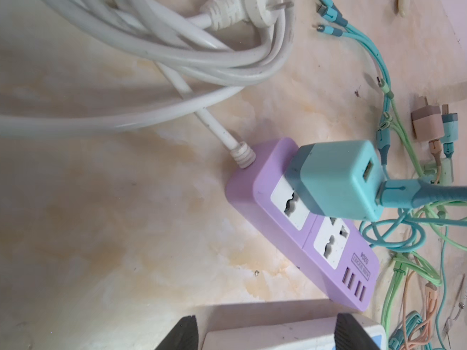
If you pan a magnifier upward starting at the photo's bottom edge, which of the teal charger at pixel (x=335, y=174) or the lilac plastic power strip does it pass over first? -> the lilac plastic power strip
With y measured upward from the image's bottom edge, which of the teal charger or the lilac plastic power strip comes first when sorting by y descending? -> the teal charger
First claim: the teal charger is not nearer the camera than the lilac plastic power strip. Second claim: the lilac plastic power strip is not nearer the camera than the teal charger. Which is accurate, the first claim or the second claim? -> the second claim
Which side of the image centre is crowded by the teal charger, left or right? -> right
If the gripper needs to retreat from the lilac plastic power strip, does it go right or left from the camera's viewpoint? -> left
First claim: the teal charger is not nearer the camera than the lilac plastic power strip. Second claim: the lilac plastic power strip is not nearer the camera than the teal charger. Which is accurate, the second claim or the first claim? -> the second claim
